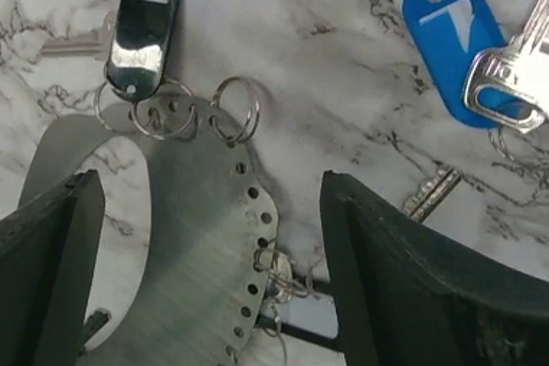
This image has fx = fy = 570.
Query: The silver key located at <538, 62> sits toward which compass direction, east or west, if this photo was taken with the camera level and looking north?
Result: east
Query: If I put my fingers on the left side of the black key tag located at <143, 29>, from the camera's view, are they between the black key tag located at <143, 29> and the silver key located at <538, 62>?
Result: no
